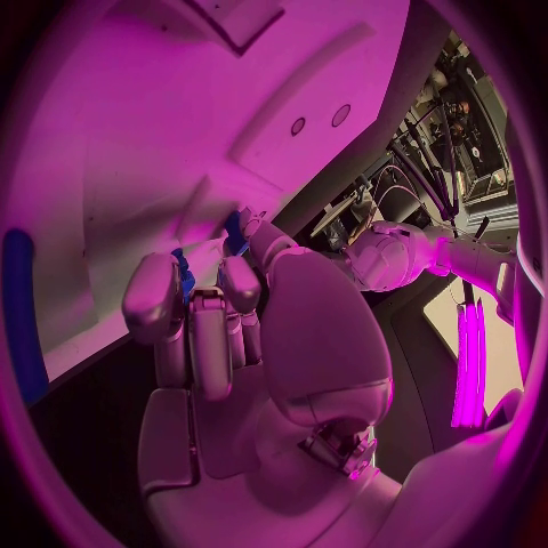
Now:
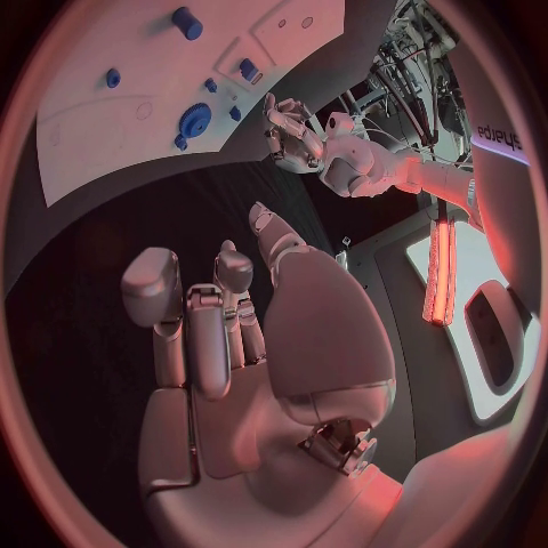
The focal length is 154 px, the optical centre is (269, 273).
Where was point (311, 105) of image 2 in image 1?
[324, 200]
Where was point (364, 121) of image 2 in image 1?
[371, 191]
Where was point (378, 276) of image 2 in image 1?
[396, 343]
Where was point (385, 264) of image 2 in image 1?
[402, 328]
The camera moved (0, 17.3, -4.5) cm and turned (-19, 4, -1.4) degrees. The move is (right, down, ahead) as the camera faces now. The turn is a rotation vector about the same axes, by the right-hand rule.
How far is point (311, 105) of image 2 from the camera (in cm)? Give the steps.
Match in image 1: (324, 200)
Lens distortion: too large to triangulate
Estimated depth ~ 43.0 cm
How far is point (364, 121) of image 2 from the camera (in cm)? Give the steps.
Match in image 1: (371, 191)
Lens distortion: too large to triangulate
Estimated depth ~ 97.7 cm
